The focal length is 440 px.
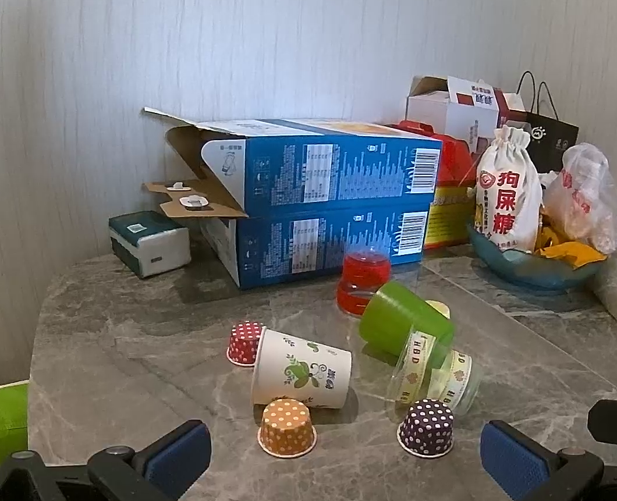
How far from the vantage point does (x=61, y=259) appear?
0.65m

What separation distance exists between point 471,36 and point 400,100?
26.4cm

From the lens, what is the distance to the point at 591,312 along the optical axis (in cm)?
53.9

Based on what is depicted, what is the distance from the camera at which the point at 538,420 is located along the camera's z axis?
340mm

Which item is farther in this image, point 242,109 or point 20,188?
point 242,109

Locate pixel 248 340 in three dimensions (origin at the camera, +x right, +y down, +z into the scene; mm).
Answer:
(-58, 86, 413)

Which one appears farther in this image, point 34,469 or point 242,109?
point 242,109

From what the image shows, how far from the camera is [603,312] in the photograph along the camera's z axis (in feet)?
1.79

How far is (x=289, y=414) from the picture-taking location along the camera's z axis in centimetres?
31.6

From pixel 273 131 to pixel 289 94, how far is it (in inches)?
9.51

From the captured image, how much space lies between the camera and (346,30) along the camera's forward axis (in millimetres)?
756

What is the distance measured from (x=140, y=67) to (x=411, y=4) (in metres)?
0.55

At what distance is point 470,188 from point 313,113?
319mm

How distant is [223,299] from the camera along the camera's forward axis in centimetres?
54.3

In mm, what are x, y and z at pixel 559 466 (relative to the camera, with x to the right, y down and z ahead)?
(61, 51, 83)

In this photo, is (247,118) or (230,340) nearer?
(230,340)

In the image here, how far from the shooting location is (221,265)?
2.085 feet
